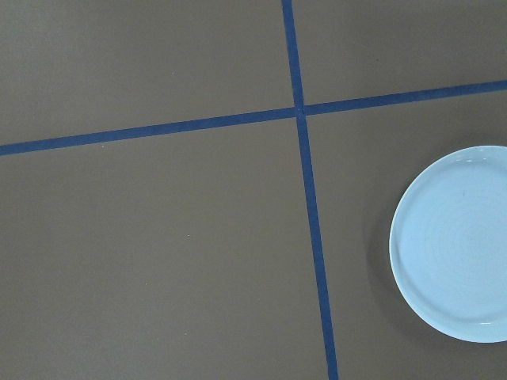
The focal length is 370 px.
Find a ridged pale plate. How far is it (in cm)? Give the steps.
Pixel: (456, 246)
Edges: (447, 154), (447, 335)
Size in pixels = 335 - 154 = 181 px
Physical size ~ 17.7 cm
Distance from the camera = focal length * physical size / size in pixels = 370 * 17.7 / 181 = 36.2 cm
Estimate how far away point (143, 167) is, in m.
0.368
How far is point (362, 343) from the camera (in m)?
0.367
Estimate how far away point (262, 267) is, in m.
0.368
